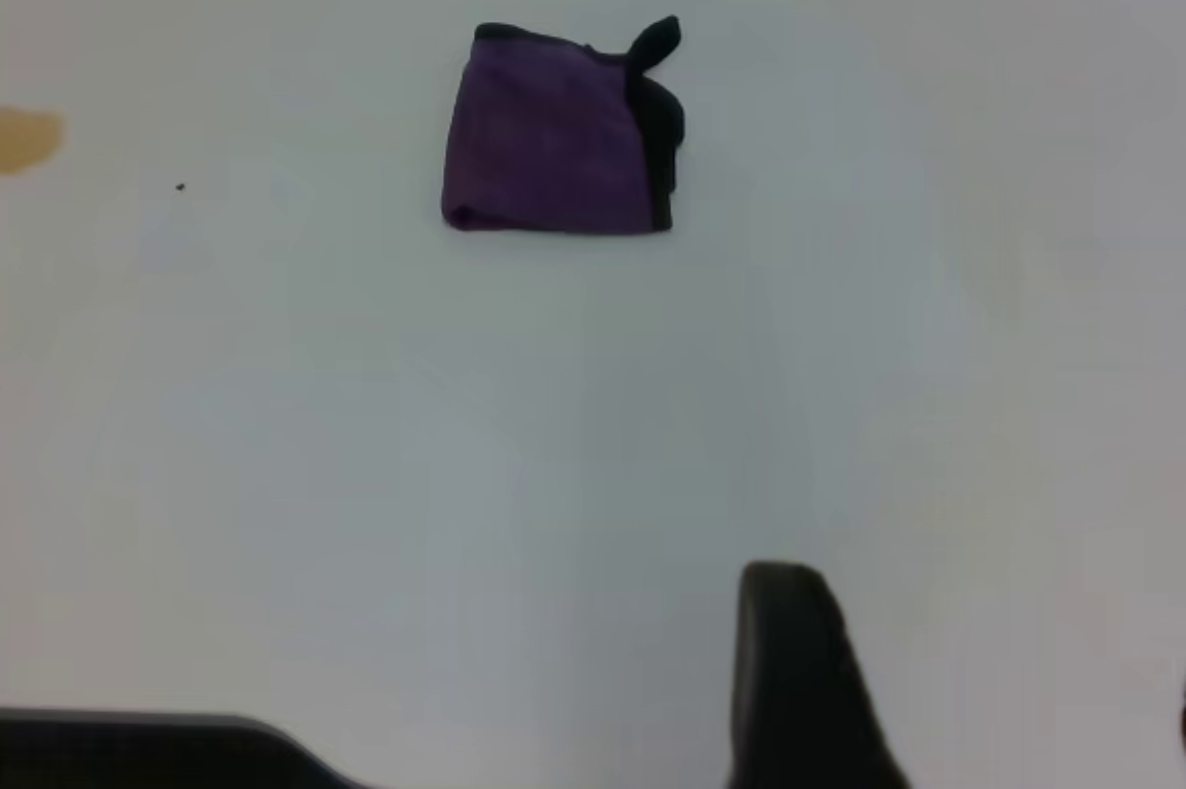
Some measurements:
| sensor-to-rag distance | 23.6 inches |
| the rag_width | 4.6 inches |
